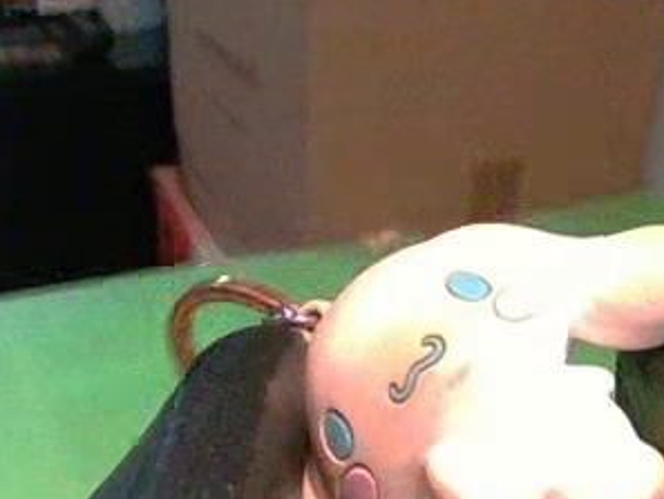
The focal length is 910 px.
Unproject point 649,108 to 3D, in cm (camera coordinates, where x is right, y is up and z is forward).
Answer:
(26.7, 11.8, 75.1)

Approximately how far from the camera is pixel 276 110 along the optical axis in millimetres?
673

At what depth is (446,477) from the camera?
79mm

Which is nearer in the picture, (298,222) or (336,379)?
(336,379)

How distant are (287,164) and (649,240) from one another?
23.21 inches

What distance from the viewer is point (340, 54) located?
23.89 inches

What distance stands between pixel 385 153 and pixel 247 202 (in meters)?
0.166

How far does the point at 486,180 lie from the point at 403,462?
0.638 meters

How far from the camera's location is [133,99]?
94.2cm

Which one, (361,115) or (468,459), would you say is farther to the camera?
(361,115)

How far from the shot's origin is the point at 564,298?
85mm

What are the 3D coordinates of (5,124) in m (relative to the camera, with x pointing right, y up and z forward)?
(-0.314, 0.120, 0.902)

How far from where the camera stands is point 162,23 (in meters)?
1.034

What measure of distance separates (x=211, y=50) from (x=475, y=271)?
736 mm

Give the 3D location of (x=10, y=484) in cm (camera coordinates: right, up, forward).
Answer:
(-15.3, -11.2, 44.1)

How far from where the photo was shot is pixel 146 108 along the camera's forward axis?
95.1cm

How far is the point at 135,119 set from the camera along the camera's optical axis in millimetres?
952

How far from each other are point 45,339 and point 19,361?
0.025 meters

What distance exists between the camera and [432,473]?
0.263ft

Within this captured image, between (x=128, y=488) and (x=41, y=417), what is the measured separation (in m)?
0.442
